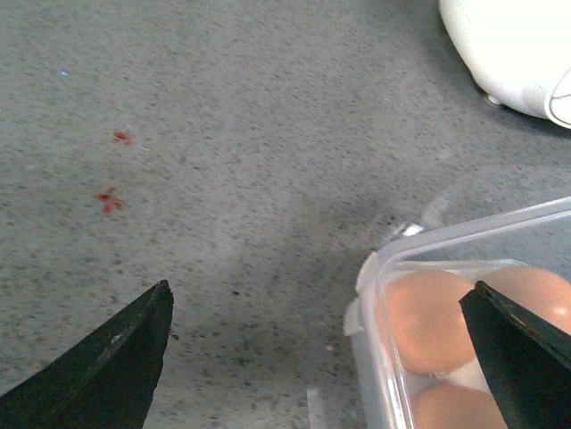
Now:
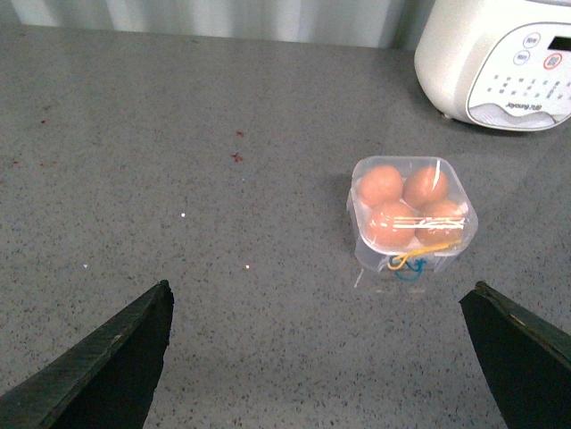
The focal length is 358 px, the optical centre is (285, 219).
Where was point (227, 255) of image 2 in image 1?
out of view
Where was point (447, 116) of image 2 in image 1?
[494, 100]
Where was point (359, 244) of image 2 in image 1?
out of view
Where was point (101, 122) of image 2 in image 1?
out of view
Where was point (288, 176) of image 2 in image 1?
[221, 248]
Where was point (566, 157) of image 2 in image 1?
out of view
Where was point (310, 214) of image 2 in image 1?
[268, 356]
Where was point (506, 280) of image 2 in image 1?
out of view
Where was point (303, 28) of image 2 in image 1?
out of view
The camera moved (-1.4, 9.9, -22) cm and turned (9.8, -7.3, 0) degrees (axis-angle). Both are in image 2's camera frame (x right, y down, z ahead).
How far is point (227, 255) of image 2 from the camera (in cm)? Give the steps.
Match in image 1: out of view, so can't triangulate
Depth by eye ~ 33.3 cm
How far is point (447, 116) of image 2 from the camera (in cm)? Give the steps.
Match in image 1: (494, 100)
Lens distortion: small
Corrected for the turn = (494, 100) rotated by (-9.8, 7.3, 0) degrees = (549, 158)
Parallax in x = 549 - 447 = 102 px
Pixels from centre = 549 - 285 = 264 px
Depth = (focal length * move right - pixels from centre * move ahead) / parallax = (358 * (-1.4) - 264 * (-22)) / 102 = (-501.2 - (-5808)) / 102 = 5306.8 / 102 = 52.0 cm
